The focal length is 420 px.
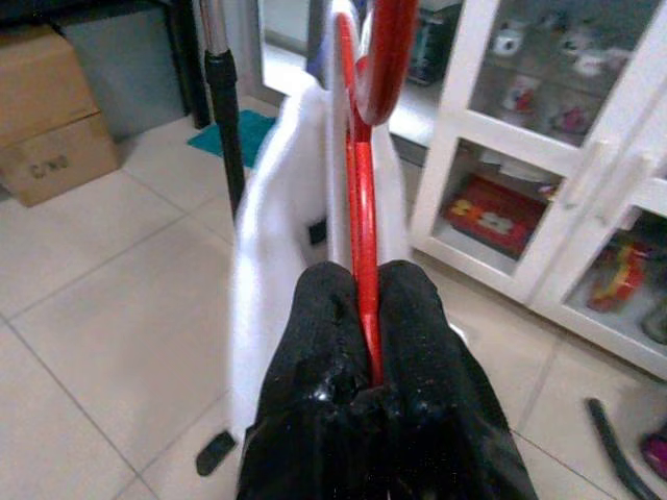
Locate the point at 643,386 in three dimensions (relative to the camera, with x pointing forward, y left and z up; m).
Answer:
(0.941, -0.695, -0.320)

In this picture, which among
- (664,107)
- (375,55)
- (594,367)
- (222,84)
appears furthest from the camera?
(594,367)

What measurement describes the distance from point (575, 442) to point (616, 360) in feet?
0.812

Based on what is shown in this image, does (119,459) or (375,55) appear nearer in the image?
(375,55)

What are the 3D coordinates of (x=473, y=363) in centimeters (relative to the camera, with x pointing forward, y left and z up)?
(6.8, -2.3, -1.9)

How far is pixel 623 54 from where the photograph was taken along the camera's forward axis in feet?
2.369

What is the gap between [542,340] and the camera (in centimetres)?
101.5

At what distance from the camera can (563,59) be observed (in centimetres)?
79.1

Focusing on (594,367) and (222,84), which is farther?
(594,367)

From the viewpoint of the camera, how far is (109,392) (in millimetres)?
871

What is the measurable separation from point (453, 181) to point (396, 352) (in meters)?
1.065

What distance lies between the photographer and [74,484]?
29.82 inches

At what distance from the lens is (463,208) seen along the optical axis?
1.181 metres

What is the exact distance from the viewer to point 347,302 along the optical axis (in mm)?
77

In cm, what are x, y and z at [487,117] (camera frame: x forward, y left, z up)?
(85.4, -31.0, 26.1)

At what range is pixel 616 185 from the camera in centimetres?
75.1

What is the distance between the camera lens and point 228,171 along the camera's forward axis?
504mm

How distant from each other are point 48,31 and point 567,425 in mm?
1677

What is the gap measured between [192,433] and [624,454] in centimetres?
86.5

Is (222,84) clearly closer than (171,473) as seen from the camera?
Yes

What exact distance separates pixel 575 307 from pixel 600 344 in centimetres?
9.8

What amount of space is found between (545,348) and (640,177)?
46.1 cm

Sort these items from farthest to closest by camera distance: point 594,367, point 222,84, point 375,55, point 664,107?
point 594,367
point 664,107
point 222,84
point 375,55
